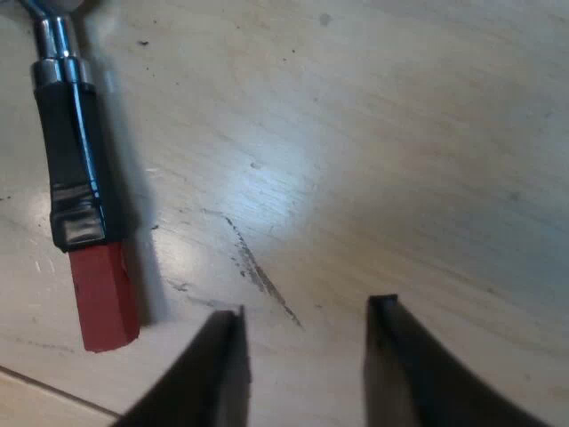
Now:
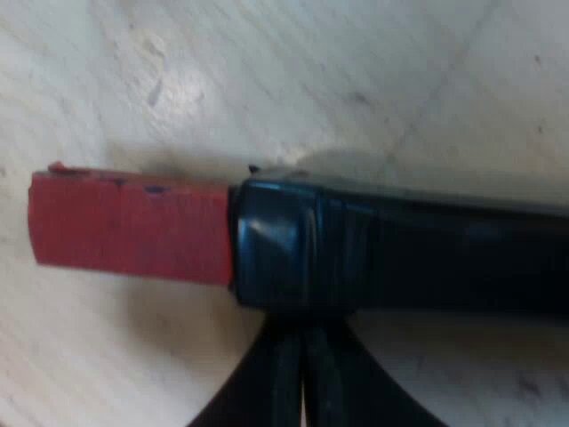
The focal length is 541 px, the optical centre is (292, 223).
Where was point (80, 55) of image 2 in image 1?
out of view
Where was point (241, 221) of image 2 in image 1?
out of view
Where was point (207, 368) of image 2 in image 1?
out of view
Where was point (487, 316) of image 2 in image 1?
out of view
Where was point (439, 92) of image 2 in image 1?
out of view
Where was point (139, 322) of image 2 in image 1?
out of view
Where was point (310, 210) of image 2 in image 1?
out of view
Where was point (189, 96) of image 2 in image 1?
out of view
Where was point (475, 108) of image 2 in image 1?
out of view
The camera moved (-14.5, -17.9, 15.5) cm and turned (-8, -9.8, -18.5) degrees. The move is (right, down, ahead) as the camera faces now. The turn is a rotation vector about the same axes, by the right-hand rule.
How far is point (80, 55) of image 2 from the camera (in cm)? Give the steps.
In image 1: out of view, so can't triangulate
Depth by eye ≈ 13.2 cm
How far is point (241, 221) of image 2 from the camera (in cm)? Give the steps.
In image 1: out of view, so can't triangulate
Depth by eye ≈ 9.8 cm
